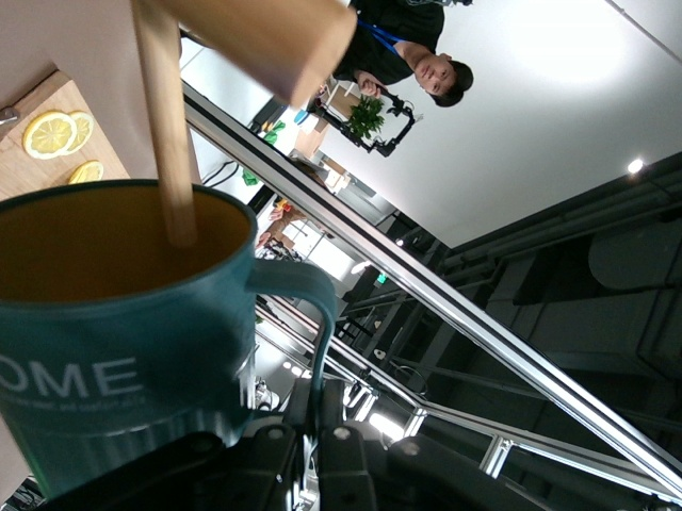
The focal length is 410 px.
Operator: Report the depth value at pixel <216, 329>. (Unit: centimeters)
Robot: Around 10.9 centimeters
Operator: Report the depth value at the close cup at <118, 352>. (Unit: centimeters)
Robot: Around 9.4 centimeters
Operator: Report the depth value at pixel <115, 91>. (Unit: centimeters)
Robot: Around 50.7 centimeters
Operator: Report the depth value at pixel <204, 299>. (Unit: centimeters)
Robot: Around 10.1 centimeters
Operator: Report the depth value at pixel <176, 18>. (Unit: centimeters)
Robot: Around 8.2 centimeters
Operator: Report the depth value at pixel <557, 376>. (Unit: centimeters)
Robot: Around 67.7 centimeters
